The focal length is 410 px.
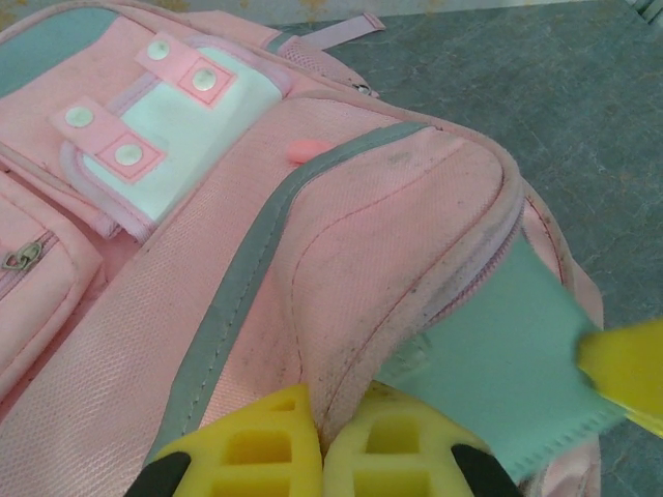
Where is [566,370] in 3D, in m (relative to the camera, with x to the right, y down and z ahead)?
(0.067, 0.034, 0.113)

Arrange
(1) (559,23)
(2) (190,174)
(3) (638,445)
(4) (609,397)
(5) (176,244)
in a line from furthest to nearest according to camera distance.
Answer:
(1) (559,23)
(3) (638,445)
(2) (190,174)
(5) (176,244)
(4) (609,397)

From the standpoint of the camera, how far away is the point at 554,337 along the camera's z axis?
11.4 cm

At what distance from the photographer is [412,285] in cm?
8.4

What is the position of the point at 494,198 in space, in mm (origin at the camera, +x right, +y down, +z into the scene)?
(40, -12, 97)

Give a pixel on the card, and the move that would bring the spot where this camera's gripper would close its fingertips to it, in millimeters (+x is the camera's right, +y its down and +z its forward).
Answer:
(508, 352), offset (48, -7, 15)

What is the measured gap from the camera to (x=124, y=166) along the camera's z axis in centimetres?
20.4

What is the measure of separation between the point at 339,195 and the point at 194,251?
7.7cm

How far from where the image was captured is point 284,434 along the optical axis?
7.0 cm

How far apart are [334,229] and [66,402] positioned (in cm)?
11.2

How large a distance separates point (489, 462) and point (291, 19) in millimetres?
459

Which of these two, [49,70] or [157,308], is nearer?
[157,308]

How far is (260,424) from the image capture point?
0.235 feet

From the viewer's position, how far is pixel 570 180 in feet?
1.261

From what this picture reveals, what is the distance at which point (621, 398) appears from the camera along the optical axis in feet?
0.358

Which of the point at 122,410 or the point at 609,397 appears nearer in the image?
the point at 609,397

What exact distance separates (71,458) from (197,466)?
0.104 m

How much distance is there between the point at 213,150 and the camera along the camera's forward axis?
209 millimetres
